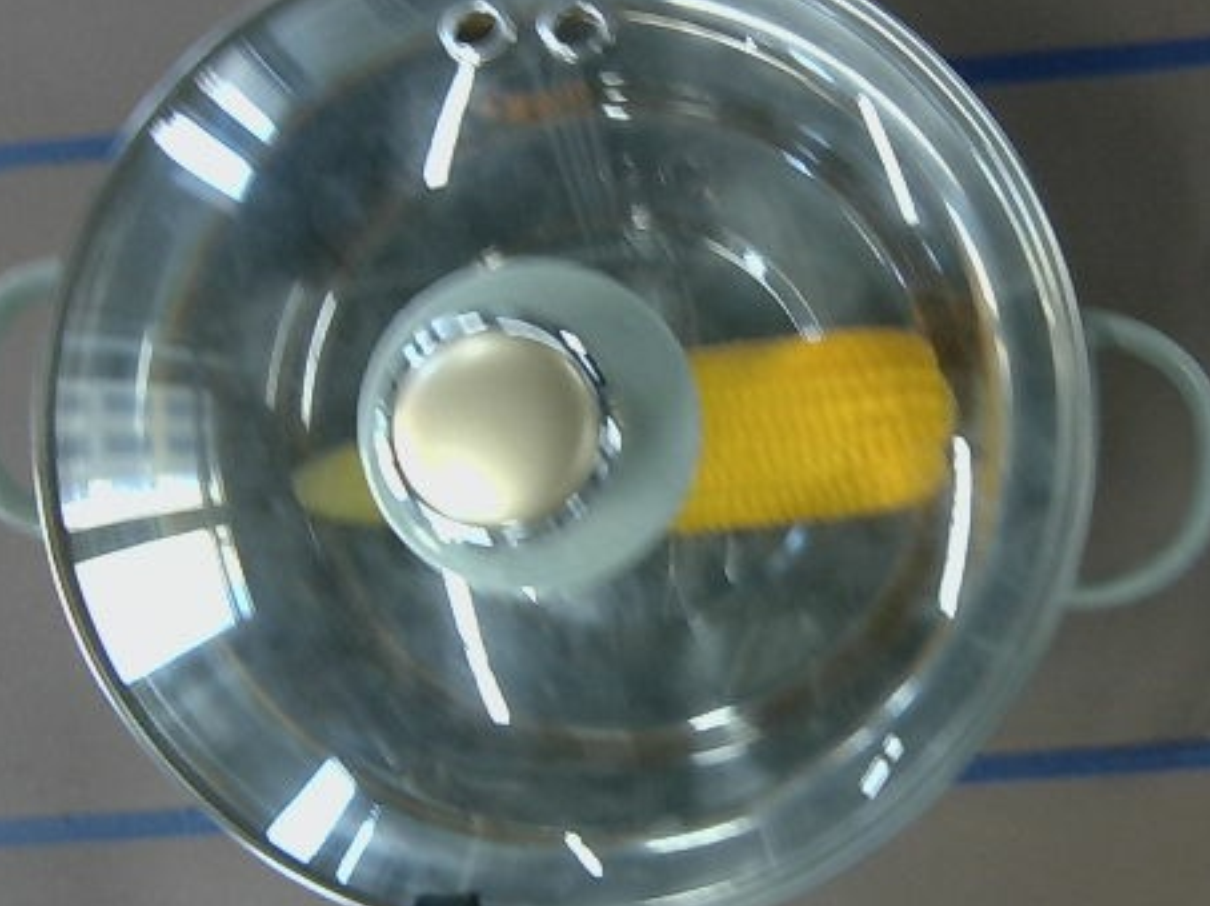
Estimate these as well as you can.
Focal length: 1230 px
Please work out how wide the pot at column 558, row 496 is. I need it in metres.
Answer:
0.247 metres
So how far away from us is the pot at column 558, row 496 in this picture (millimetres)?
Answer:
231 millimetres
